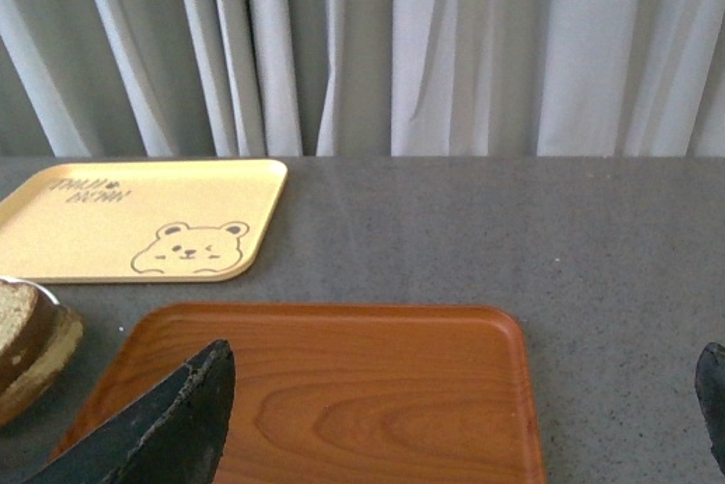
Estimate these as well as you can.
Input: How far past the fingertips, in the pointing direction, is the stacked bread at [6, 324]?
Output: 19.7 cm
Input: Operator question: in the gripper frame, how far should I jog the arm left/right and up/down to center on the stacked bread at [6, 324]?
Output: 27.1 cm left and 15.7 cm down
